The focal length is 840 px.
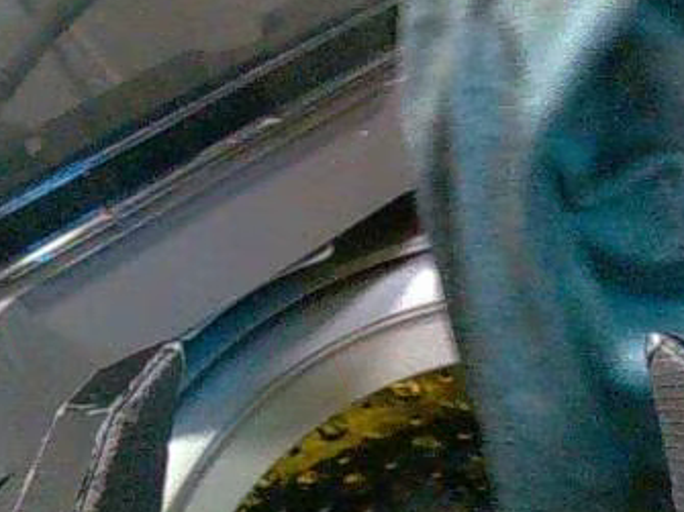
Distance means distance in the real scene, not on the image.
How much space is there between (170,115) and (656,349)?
1.091ft

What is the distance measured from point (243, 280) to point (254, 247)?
18mm

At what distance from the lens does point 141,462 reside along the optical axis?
0.090 metres

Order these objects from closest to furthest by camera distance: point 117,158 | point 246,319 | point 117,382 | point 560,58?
1. point 117,382
2. point 560,58
3. point 117,158
4. point 246,319

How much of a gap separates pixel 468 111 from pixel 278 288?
1.010 feet

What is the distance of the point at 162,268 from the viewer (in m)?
0.409

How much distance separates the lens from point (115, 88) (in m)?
0.406

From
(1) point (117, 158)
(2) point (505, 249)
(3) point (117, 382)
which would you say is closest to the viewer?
(3) point (117, 382)

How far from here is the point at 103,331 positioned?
0.402 metres

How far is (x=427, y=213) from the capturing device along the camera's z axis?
23.4 centimetres

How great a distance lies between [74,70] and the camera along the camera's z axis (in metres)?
0.393

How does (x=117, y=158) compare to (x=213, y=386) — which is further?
(x=213, y=386)

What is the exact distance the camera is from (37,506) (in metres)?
0.074

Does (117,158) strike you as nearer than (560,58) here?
No

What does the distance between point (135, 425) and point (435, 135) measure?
0.483 feet

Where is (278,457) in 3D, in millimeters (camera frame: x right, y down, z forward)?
(-43, 138, 564)

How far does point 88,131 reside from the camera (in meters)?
0.405

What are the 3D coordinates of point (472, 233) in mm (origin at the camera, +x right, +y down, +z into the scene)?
(34, -6, 221)

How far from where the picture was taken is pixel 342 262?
1.654ft

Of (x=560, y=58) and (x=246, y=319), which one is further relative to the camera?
(x=246, y=319)

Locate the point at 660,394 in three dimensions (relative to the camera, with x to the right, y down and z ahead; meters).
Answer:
(0.041, 0.018, 0.109)

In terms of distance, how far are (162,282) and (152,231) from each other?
0.027 metres

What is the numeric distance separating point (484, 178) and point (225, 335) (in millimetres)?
309
